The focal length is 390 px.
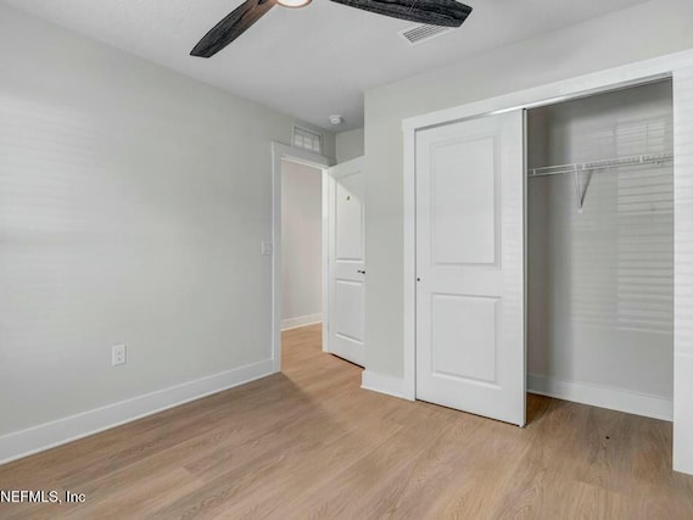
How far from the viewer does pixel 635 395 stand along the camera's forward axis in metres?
2.68

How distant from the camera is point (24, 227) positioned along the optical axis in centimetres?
207

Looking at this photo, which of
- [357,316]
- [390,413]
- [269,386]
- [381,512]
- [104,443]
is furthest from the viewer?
[357,316]

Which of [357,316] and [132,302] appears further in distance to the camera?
[357,316]

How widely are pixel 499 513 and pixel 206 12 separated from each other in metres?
2.81

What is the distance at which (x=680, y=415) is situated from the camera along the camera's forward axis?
1.96 m

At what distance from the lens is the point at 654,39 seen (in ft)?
6.82

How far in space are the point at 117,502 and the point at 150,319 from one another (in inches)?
47.9

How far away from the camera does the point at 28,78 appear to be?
2.09 m

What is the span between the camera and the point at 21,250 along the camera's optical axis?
81.0 inches

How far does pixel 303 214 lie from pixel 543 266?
3.57 meters

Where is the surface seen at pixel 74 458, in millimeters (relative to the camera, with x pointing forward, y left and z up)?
(2054, 1463, -1068)

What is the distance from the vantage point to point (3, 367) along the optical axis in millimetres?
2004

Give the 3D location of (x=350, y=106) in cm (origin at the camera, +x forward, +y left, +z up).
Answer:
(349, -3, 138)

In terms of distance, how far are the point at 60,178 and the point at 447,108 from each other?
8.21ft

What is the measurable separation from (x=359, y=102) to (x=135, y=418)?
2995 millimetres

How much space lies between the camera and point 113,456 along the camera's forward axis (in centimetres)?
208

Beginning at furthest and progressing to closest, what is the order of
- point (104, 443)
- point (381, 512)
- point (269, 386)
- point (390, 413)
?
1. point (269, 386)
2. point (390, 413)
3. point (104, 443)
4. point (381, 512)

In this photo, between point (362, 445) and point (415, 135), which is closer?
point (362, 445)

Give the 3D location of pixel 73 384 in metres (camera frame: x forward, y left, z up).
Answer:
(2.27, 1.62, -0.74)

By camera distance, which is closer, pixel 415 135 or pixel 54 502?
pixel 54 502

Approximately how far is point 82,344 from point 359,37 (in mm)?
2505

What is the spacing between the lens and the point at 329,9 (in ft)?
6.81
